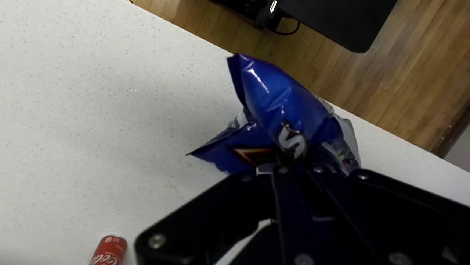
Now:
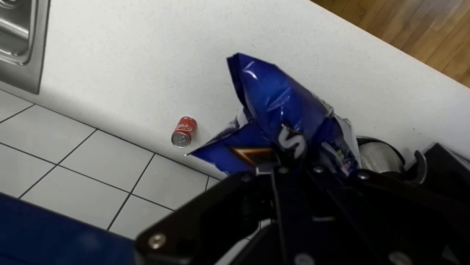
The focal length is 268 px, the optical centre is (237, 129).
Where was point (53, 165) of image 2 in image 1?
out of view
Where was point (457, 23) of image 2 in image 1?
[403, 82]
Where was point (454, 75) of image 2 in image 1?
[407, 130]
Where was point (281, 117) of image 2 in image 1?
moved
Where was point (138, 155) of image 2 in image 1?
out of view
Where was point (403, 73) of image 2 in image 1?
[395, 158]
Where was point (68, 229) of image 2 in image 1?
out of view
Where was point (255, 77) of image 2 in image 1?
moved
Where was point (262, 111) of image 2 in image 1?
moved
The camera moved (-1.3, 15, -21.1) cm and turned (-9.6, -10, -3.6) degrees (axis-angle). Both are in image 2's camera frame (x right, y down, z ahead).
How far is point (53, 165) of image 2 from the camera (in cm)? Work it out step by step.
In image 1: out of view, so can't triangulate
Estimated depth ≈ 70.9 cm
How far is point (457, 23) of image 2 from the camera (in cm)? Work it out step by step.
In image 1: (403, 82)
Lens distortion: small
Without the rotation = (403, 82) rotated by (9.6, 10, 3.6) degrees = (492, 38)
Disparity in x = 492 - 457 = 35 px
Pixels from centre = 492 - 237 = 255 px
Depth = (focal length * move right - pixels from centre * move ahead) / disparity = (268 * (-1.3) - 255 * (-21.1)) / 35 = (-348.4 - (-5380.5)) / 35 = 5032.1 / 35 = 143.8 cm
